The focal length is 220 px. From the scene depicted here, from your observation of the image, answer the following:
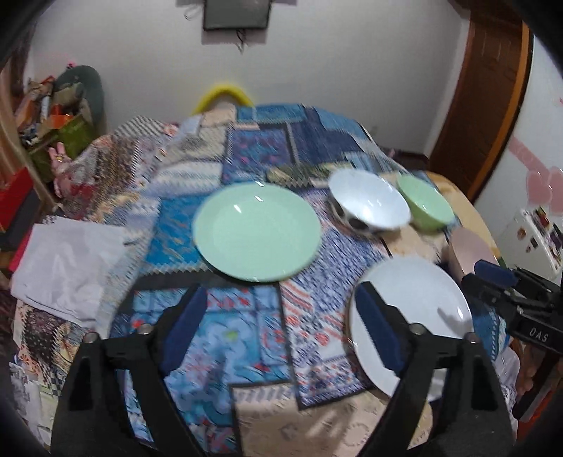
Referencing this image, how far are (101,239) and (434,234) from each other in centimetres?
73.6

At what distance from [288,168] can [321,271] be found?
0.283m

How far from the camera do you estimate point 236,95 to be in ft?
4.050

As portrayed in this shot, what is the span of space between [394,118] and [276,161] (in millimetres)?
1717

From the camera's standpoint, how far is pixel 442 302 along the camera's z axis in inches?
8.92

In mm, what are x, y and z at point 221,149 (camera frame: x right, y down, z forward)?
(-181, -234, 603)

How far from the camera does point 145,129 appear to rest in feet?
2.219

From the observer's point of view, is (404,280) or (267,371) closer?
(267,371)

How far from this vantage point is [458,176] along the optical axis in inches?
61.44

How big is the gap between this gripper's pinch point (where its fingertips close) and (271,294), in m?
0.129

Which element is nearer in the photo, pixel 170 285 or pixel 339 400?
pixel 339 400

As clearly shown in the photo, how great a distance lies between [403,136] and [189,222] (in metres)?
2.214

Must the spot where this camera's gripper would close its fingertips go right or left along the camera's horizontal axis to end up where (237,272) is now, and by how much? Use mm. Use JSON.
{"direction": "left", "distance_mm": 54}

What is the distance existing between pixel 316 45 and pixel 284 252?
4.963ft

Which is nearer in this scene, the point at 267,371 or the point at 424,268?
the point at 267,371

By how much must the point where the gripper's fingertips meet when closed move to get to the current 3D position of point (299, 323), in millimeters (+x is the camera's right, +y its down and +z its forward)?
(20, 74, 97)

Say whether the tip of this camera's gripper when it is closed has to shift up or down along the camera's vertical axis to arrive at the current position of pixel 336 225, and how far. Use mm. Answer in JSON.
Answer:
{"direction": "up", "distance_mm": 37}

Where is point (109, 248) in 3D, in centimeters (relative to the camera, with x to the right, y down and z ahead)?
(-40.7, 5.0, 38.9)

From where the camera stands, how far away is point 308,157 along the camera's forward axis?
1.966 feet

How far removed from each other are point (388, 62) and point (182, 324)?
1.989m

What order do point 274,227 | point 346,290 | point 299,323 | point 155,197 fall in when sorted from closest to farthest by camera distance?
1. point 299,323
2. point 346,290
3. point 274,227
4. point 155,197

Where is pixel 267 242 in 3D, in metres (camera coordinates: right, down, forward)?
(-0.021, 0.021, 0.305)

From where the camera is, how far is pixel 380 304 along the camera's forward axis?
84 millimetres

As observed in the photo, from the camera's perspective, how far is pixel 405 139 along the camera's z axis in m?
1.837

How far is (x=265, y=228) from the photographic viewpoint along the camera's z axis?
1.061 feet

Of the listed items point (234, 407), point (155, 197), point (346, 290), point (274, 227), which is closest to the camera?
point (234, 407)

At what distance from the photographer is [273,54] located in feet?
3.579
